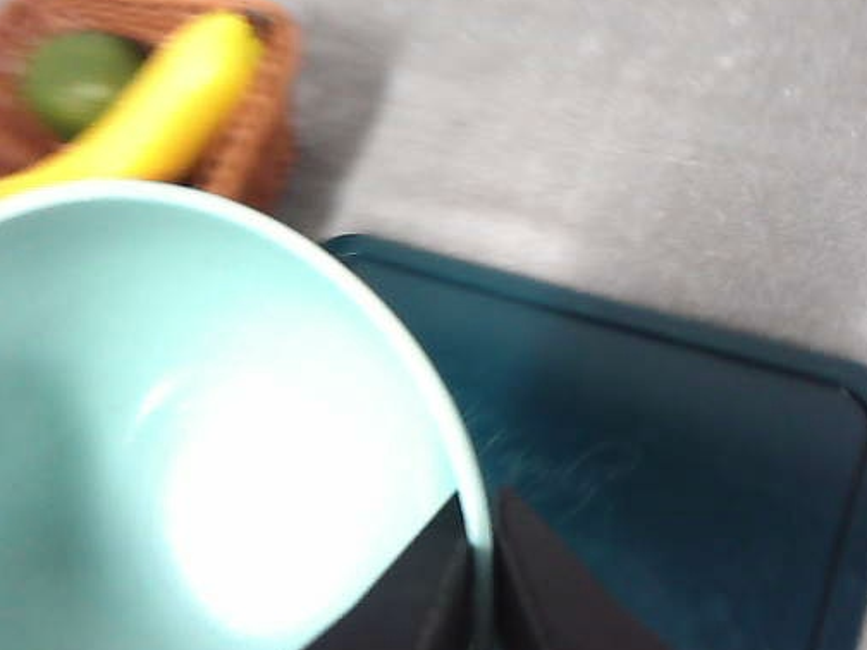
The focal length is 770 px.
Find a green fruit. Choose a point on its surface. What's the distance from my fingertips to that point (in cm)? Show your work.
Where the fingertips would meet: pixel (486, 515), depth ≈ 12.3 cm
Green fruit: pixel (73, 74), depth ≈ 37.9 cm
Ahead = object depth - fingertip depth = 37.9 - 12.3 = 25.6 cm
Right of the fingertips ≈ -19.8 cm
Down from the fingertips ≈ -15.4 cm
Distance = √(ahead² + right² + down²) = √(25.6² + (-19.8)² + (-15.4)²) = 35.8 cm
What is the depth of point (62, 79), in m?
0.379
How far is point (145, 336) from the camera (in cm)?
16.5
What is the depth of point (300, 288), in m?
0.148
